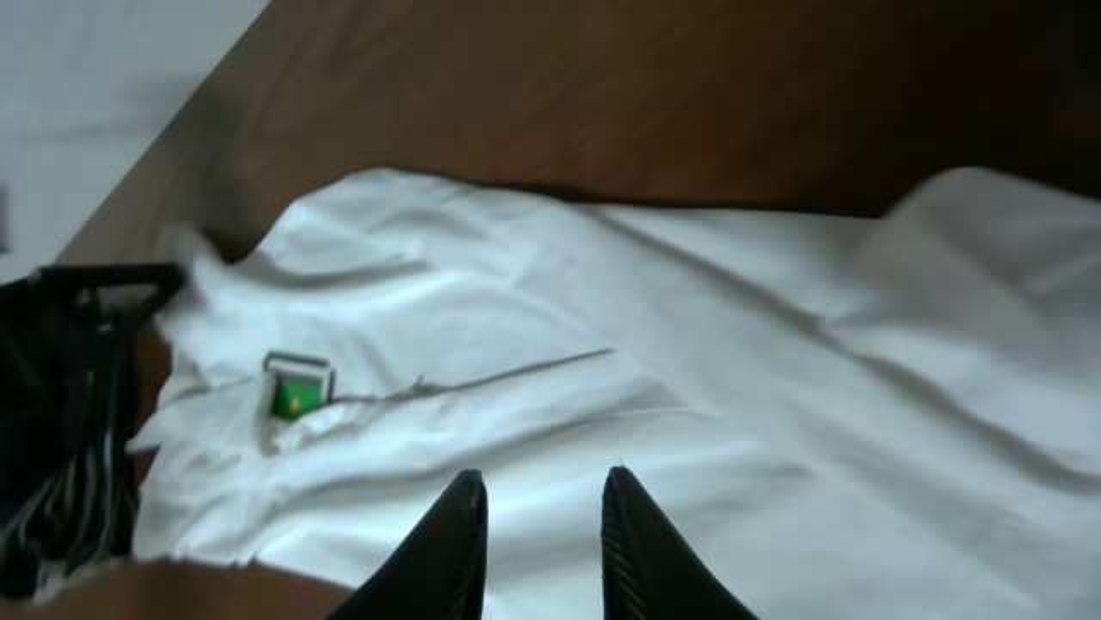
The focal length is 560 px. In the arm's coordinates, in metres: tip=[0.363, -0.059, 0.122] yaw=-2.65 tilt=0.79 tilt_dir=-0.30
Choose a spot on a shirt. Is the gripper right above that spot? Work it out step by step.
Shirt: at (723, 396)
Spot straight below the gripper: (752, 438)
Offset right in the picture ≈ -0.010 m
Offset up in the picture ≈ 0.015 m
Picture right, in the arm's axes = (cos(yaw), sin(yaw)) = (cos(-2.65), sin(-2.65)) = (-0.882, -0.472)
Picture up, in the arm's axes = (-sin(yaw), cos(yaw)) = (0.472, -0.882)
Move = offset right × picture right + offset up × picture up = -0.010 × (-0.882, -0.472) + 0.015 × (0.472, -0.882) = (0.016, -0.009) m
New position = tip + move = (0.363, -0.059) + (0.016, -0.009) = (0.379, -0.068) m
Distance to move = √(0.016² + (-0.009)²) = 0.018 m
Lined up (within 0.02 m)? 0.018 < 0.02, so yes
